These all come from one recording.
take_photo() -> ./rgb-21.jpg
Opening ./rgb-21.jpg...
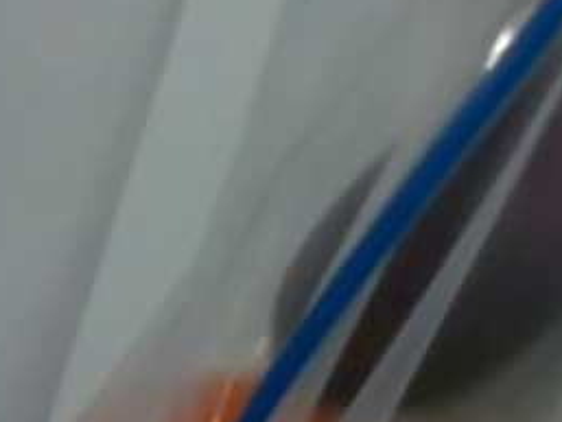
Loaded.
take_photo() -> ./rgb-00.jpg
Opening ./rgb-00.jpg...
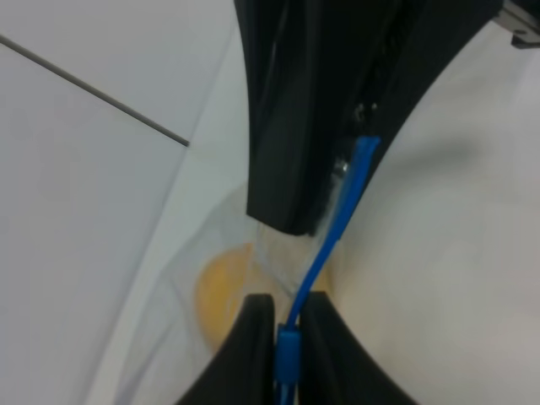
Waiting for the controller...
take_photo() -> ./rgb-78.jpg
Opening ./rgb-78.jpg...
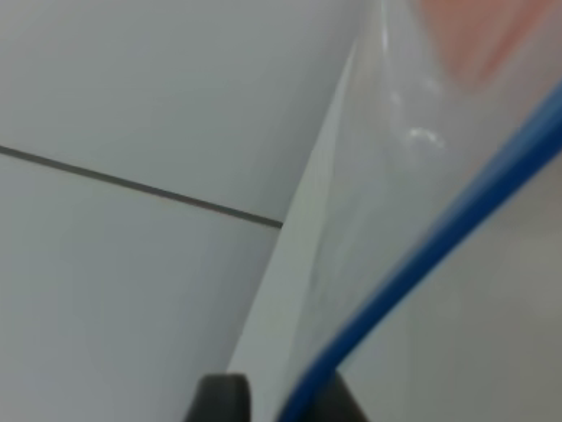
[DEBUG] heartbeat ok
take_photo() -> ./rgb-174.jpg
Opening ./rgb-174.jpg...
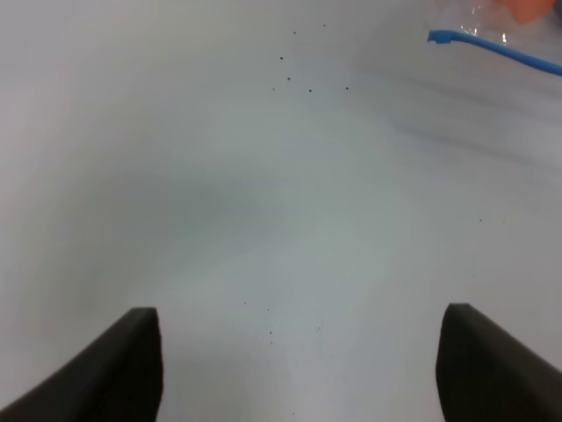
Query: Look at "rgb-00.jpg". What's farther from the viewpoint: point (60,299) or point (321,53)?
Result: point (60,299)
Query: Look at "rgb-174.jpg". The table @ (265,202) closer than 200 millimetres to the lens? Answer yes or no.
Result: no
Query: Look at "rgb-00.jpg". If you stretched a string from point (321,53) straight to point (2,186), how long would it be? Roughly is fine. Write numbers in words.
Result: four hundred seventy-eight millimetres
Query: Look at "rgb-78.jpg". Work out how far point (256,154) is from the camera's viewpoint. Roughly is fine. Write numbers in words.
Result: three hundred eighty-one millimetres
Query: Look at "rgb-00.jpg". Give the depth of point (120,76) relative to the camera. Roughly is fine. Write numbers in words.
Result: five hundred fifty-three millimetres
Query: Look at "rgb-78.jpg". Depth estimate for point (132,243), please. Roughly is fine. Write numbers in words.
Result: three hundred ninety-eight millimetres
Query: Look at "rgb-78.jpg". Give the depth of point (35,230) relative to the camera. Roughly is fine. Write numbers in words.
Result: three hundred ninety-one millimetres
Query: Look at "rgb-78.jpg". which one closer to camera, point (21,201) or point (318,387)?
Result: point (318,387)
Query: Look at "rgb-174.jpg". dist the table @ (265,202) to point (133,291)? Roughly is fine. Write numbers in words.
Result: one hundred twenty-seven millimetres
